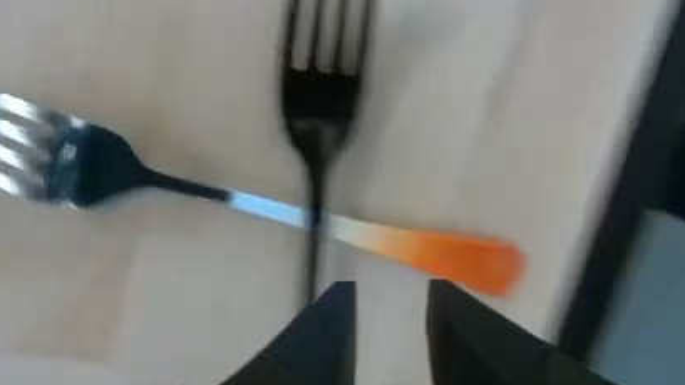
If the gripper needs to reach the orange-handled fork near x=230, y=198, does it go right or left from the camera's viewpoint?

left

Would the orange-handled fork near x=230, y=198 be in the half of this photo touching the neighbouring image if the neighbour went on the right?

no

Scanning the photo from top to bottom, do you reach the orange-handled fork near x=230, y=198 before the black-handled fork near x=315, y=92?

no

